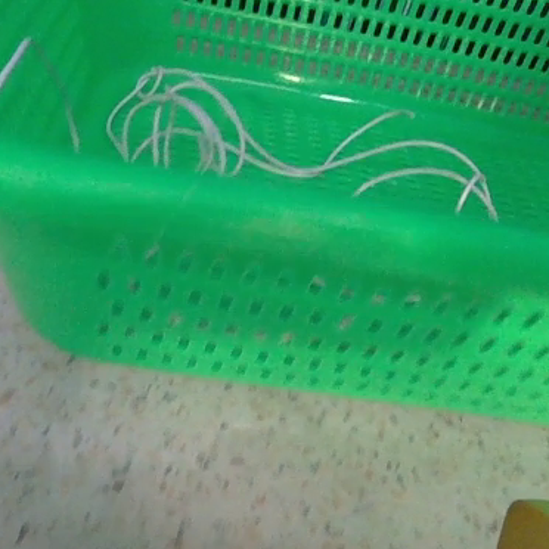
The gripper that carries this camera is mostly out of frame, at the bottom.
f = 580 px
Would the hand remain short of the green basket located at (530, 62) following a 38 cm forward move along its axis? No.
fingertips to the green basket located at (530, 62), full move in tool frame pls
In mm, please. Right by 172 mm, up by 60 mm, forward by 267 mm.
